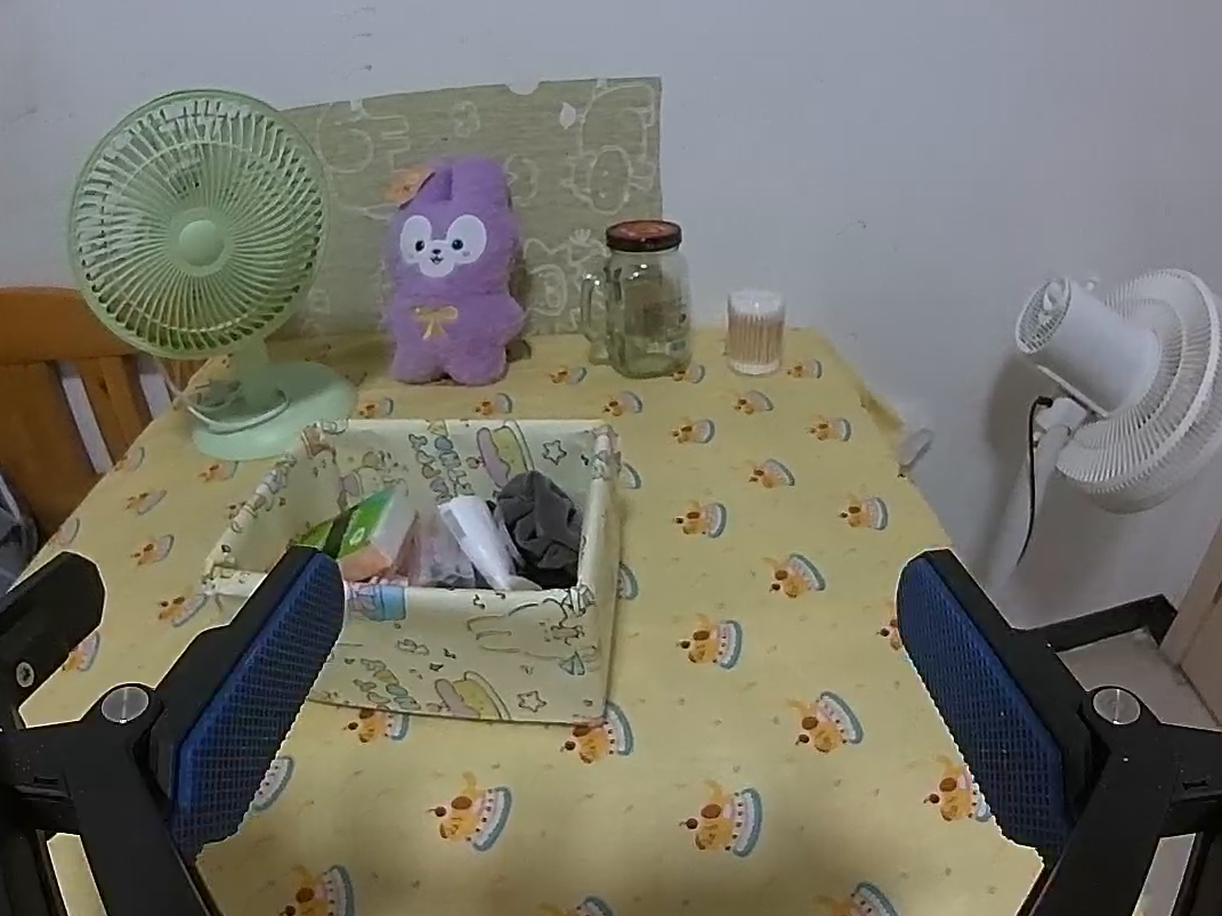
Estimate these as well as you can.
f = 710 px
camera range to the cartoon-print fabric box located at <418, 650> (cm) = 30.0
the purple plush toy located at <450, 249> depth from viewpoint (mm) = 657
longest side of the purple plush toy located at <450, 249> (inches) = 8.9
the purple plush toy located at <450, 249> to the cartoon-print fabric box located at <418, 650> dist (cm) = 43.6
